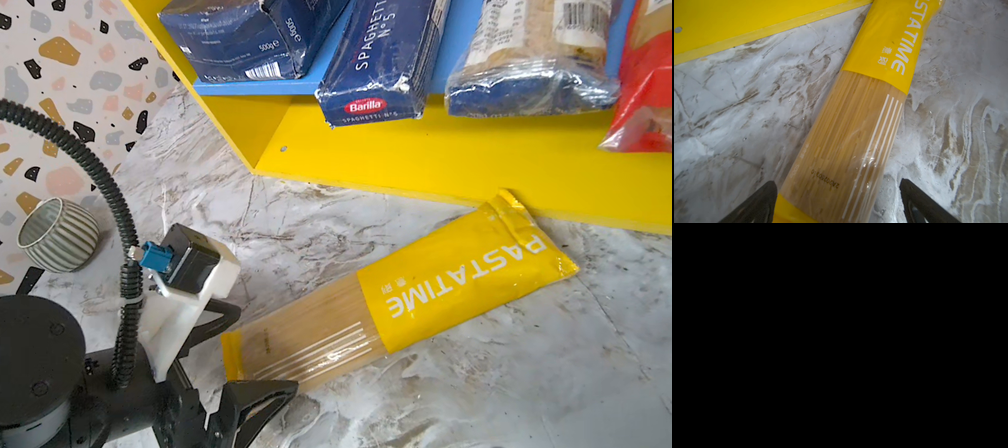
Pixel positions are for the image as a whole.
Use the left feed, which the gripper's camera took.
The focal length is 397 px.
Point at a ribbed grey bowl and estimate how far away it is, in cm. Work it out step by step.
Position in the image: (58, 233)
Edges: (31, 212), (88, 261)
Span in pixels = √((88 − 31)² + (261 − 212)²) = 75 px
True span ≈ 11.5 cm
Distance from the camera = focal length × true span ÷ span in pixels = 397 × 11.5 ÷ 75 = 60.9 cm
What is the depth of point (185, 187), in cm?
59.9
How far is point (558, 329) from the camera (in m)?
0.297
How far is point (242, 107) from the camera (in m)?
0.495
